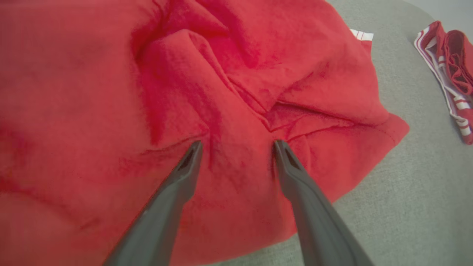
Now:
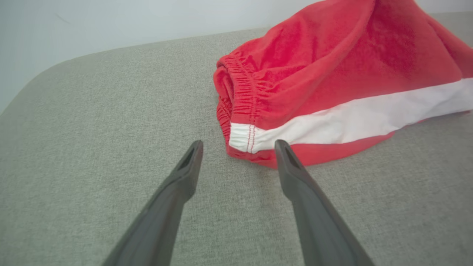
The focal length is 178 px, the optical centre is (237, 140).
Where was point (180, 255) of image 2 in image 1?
out of view
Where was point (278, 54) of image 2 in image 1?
out of view
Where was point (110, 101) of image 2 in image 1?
out of view
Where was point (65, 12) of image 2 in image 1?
out of view
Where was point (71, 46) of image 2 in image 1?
out of view
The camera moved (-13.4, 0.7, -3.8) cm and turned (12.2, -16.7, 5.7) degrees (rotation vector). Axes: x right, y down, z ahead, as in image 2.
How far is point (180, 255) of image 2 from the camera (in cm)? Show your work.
Match in image 1: out of view, so can't triangulate
Estimated depth ≈ 12.3 cm
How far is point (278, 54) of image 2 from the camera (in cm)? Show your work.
Match in image 1: out of view, so can't triangulate
Estimated depth ≈ 16.0 cm
